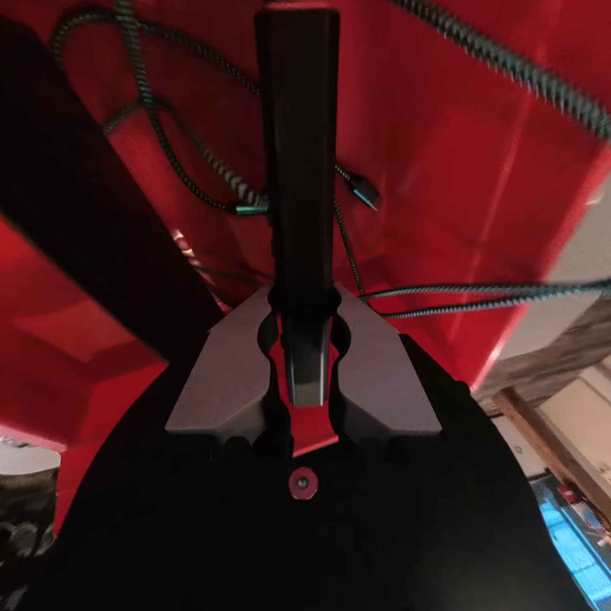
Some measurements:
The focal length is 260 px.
Say whether the spot at (506, 484) sits closer to the lens than the spot at (510, 267) does. Yes or no? Answer: yes
Say whether the spot at (155, 181) sits closer to the lens than the spot at (252, 333) does. Yes or no? Answer: no
Say whether the spot at (114, 235) sits closer to the lens than the spot at (581, 395) does. Yes or no? Answer: yes
Could you estimate how far the spot at (381, 268) is from the camera in cm? Answer: 20.4 centimeters
Between the spot at (506, 484) and the spot at (114, 235), what's the distance in cm? Answer: 13.5 centimeters
